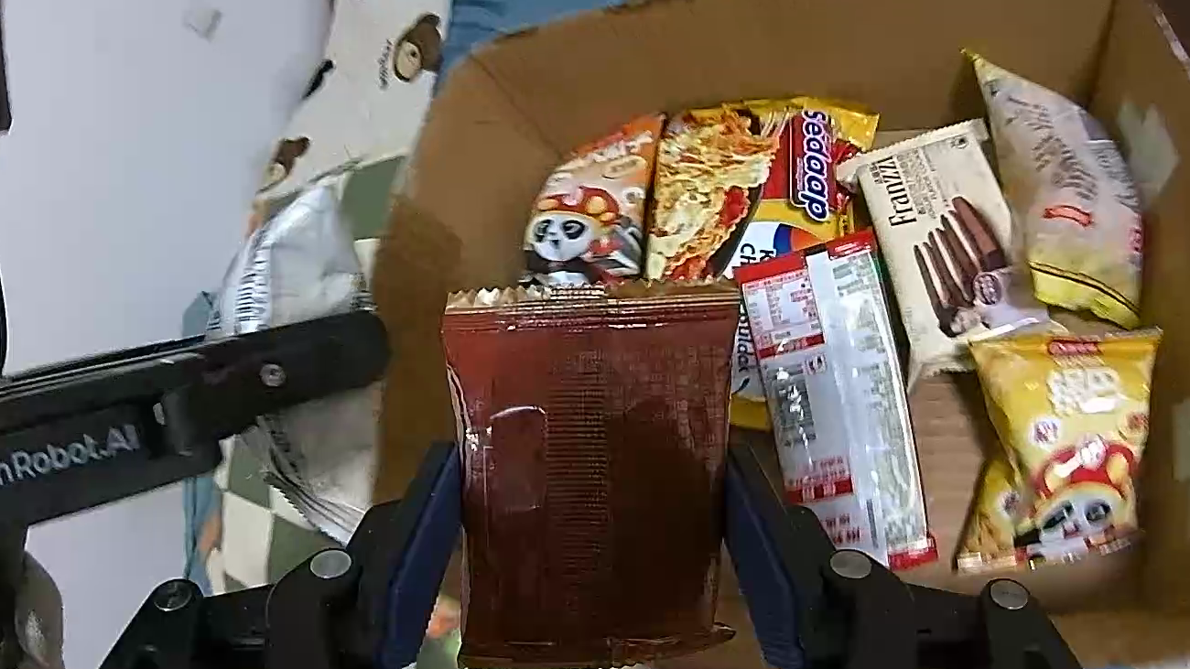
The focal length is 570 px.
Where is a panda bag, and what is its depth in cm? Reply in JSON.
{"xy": [584, 230], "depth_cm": 27.6}
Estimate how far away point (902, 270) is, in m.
0.20
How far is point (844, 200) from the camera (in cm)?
23.4
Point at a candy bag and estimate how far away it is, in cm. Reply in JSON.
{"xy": [1067, 180], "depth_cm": 15.7}
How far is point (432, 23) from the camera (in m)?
1.00
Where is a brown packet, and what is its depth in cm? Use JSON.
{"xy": [589, 399], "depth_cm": 10.2}
